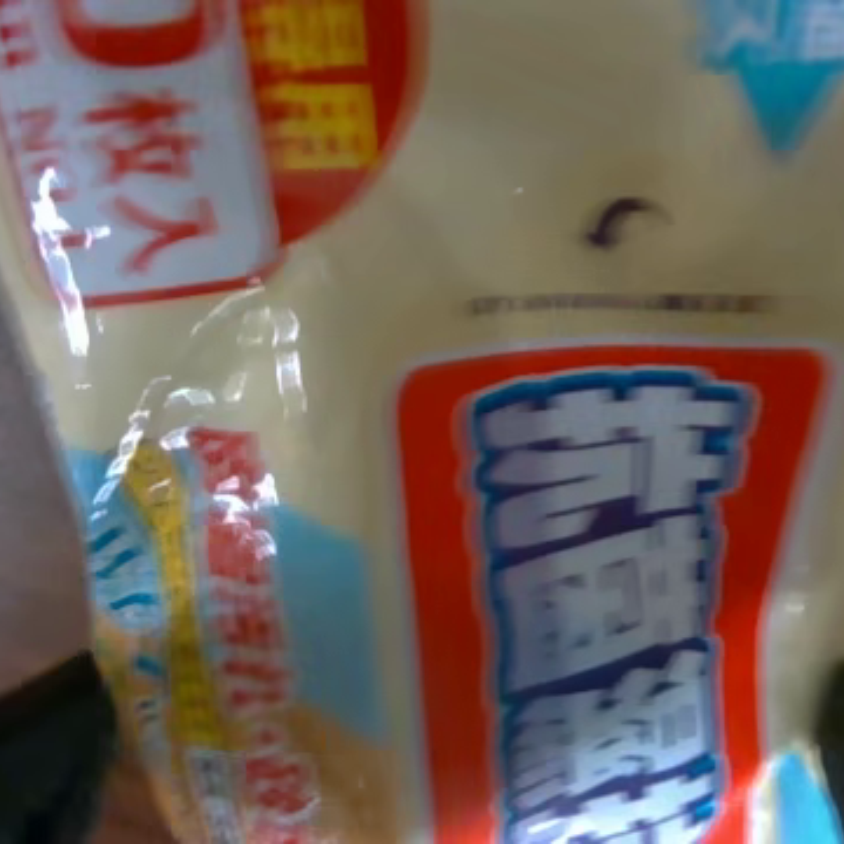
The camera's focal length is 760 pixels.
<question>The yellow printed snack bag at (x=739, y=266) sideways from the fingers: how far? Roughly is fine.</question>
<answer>Right 0.03 metres</answer>
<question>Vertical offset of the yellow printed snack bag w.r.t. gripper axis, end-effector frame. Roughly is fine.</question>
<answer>Up 0.05 metres</answer>
